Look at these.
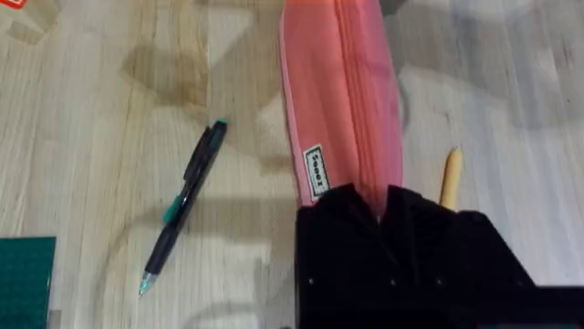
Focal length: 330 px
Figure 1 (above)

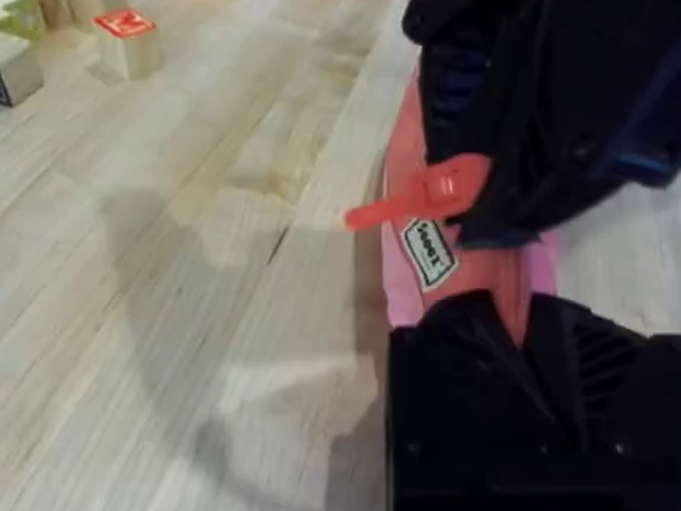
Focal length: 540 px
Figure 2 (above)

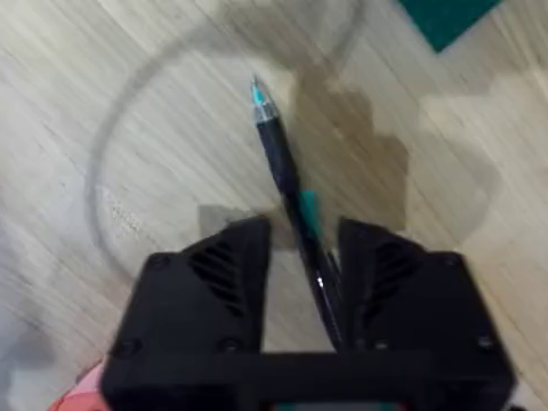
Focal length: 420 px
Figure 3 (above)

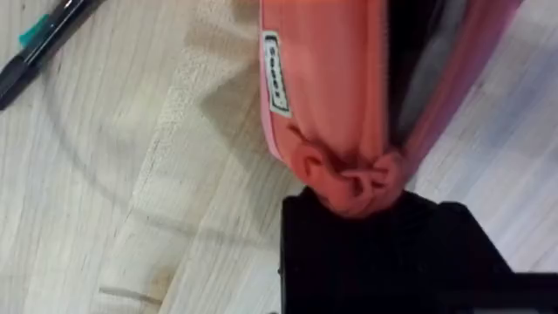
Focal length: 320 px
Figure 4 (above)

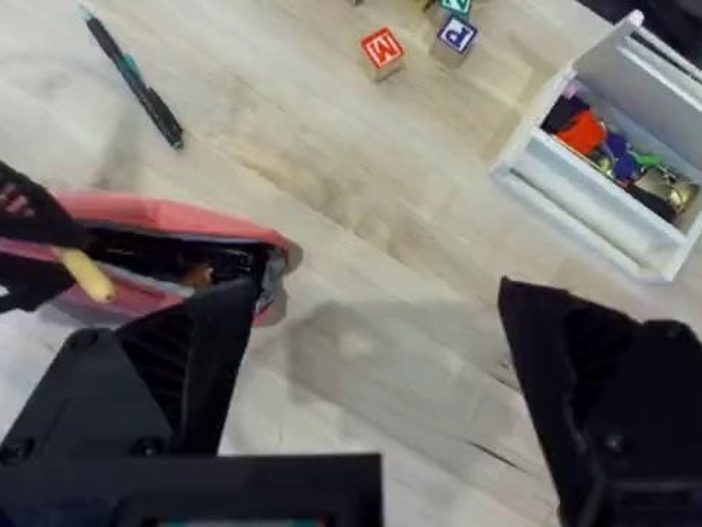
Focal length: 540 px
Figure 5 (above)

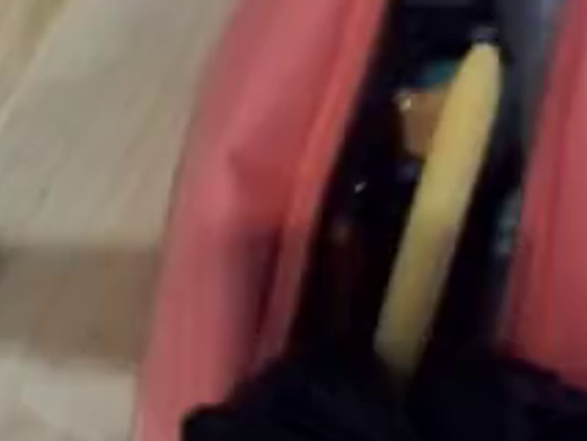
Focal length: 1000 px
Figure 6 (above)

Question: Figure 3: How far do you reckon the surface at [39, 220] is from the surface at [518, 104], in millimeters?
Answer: ~236 millimeters

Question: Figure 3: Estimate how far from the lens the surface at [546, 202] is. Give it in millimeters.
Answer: ~197 millimeters

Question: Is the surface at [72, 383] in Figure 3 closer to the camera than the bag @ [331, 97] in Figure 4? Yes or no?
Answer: No

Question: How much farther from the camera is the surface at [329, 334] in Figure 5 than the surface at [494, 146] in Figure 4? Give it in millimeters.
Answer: 263 millimeters

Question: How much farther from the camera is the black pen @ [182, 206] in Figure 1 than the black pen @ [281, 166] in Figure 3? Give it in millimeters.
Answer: 70 millimeters

